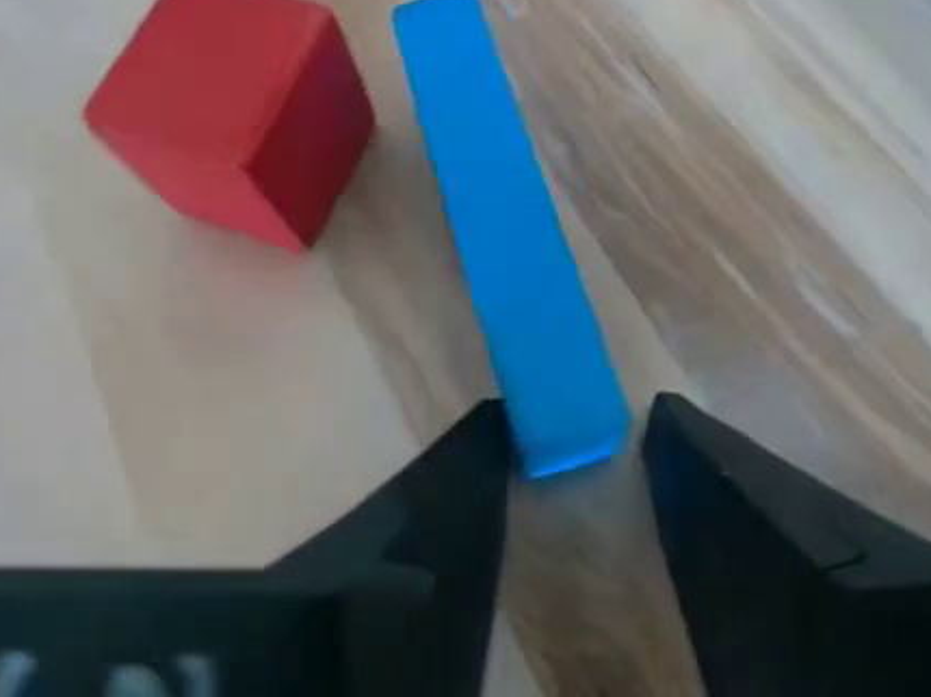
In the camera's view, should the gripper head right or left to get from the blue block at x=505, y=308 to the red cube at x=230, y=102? left
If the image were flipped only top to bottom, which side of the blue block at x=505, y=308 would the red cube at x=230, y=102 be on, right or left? left
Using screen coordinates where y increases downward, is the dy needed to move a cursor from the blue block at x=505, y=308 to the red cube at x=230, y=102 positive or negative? negative
